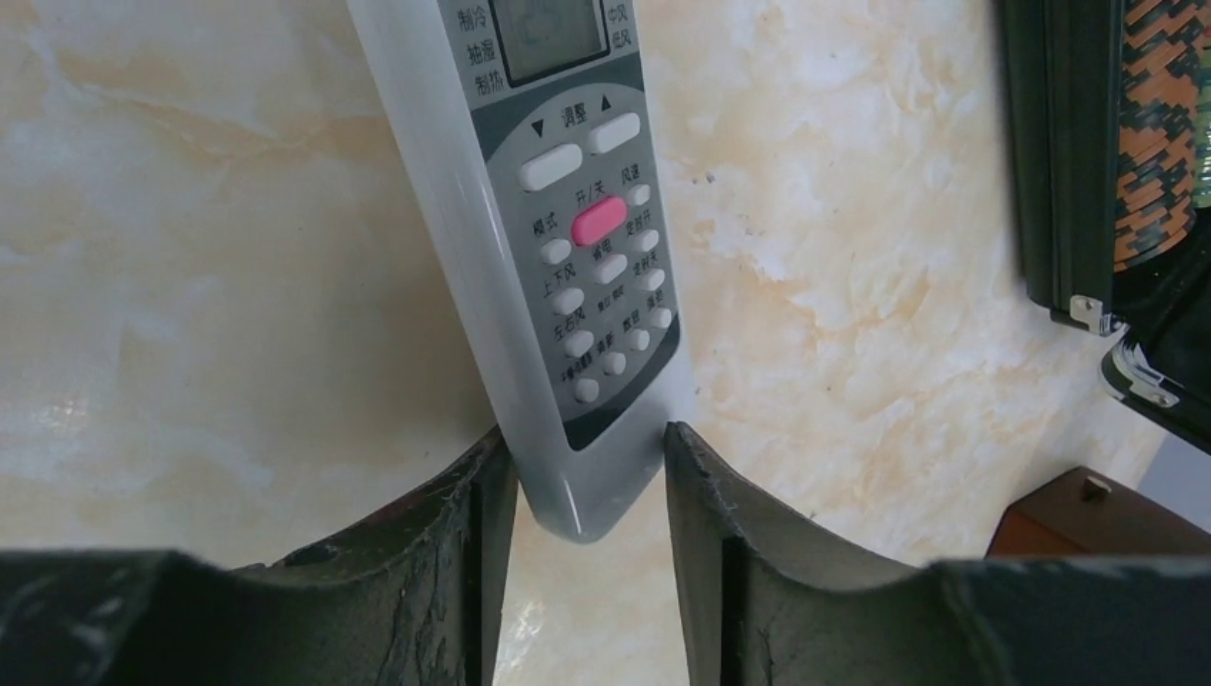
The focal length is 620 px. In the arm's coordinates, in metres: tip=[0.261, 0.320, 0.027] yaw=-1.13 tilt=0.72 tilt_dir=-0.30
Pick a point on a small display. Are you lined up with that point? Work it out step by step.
Small display: at (553, 35)
Spot straight below the gripper: (589, 432)
Error right in the image ≈ -0.017 m
Error up in the image ≈ 0.083 m
Image right, in the arm's axes = (cos(yaw), sin(yaw)) = (cos(-1.13), sin(-1.13)) = (0.427, -0.904)
Image up, in the arm's axes = (-sin(yaw), cos(yaw)) = (0.904, 0.427)
Move = error right × image right + error up × image up = -0.017 × (0.427, -0.904) + 0.083 × (0.904, 0.427) = (0.068, 0.051) m
Target = tip + move = (0.261, 0.320) + (0.068, 0.051) = (0.329, 0.371) m
Length of the move = √(0.068² + 0.051²) = 0.085 m
Lined up (within 0.02 m)? 0.085 ≥ 0.02, so no
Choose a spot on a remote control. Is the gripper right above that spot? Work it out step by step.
Remote control: at (506, 75)
Spot straight below the gripper: (589, 432)
Error right in the image ≈ -0.027 m
Error up in the image ≈ 0.077 m
Image right, in the arm's axes = (cos(yaw), sin(yaw)) = (cos(-1.13), sin(-1.13)) = (0.427, -0.904)
Image up, in the arm's axes = (-sin(yaw), cos(yaw)) = (0.904, 0.427)
Move = error right × image right + error up × image up = -0.027 × (0.427, -0.904) + 0.077 × (0.904, 0.427) = (0.058, 0.057) m
Target = tip + move = (0.261, 0.320) + (0.058, 0.057) = (0.319, 0.377) m
Length of the move = √(0.058² + 0.057²) = 0.081 m
Lined up (within 0.02 m)? 0.081 ≥ 0.02, so no
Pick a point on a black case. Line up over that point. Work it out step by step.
Black case: at (1061, 35)
Spot straight below the gripper: (589, 432)
Error right in the image ≈ 0.148 m
Error up in the image ≈ 0.095 m
Image right, in the arm's axes = (cos(yaw), sin(yaw)) = (cos(-1.13), sin(-1.13)) = (0.427, -0.904)
Image up, in the arm's axes = (-sin(yaw), cos(yaw)) = (0.904, 0.427)
Move = error right × image right + error up × image up = 0.148 × (0.427, -0.904) + 0.095 × (0.904, 0.427) = (0.149, -0.093) m
Target = tip + move = (0.261, 0.320) + (0.149, -0.093) = (0.410, 0.227) m
Length of the move = √(0.149² + (-0.093)²) = 0.176 m
Lined up already (within 0.02 m)? 0.176 ≥ 0.02, so no
